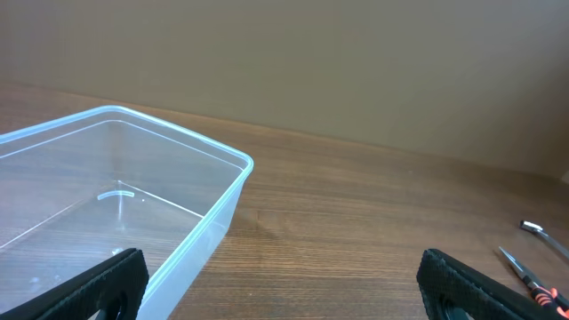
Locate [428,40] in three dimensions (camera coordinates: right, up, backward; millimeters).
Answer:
(299, 251, -595)

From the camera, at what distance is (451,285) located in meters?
0.078

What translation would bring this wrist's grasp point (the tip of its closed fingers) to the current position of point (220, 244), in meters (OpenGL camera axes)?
(-0.070, -0.058, -0.224)

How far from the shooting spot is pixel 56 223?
0.286 metres

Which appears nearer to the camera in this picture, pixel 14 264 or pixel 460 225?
pixel 14 264

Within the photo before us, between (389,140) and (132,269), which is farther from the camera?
(389,140)

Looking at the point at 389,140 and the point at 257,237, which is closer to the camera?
the point at 257,237

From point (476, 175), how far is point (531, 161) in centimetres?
27.7

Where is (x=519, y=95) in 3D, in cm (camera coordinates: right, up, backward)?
(58.0, 16.2, -70.5)

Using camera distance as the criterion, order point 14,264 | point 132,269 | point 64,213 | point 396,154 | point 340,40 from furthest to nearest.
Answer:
1. point 396,154
2. point 340,40
3. point 64,213
4. point 14,264
5. point 132,269

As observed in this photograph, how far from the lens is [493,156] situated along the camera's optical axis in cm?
80.2

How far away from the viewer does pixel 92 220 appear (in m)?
0.301

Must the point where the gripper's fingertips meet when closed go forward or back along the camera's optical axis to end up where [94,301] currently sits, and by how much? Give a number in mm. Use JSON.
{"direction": "back", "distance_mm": 25}

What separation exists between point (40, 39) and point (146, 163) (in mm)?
366

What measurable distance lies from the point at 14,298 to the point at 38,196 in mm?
111

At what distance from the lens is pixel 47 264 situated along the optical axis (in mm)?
250

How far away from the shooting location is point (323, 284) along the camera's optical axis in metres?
0.309

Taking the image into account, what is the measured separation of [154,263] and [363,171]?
41.1cm

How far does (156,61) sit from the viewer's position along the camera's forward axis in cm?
53.6

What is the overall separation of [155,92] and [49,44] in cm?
18.1

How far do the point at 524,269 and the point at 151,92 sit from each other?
2.250 ft

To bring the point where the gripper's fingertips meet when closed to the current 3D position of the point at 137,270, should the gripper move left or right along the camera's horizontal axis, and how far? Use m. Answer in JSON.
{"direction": "left", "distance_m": 0.045}

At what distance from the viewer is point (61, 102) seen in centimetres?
49.7

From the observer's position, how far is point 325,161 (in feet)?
1.837

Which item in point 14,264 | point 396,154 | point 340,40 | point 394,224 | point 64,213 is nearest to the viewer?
point 14,264

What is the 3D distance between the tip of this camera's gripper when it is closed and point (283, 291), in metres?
0.217

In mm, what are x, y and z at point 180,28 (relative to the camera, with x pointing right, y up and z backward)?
(-187, 237, -513)
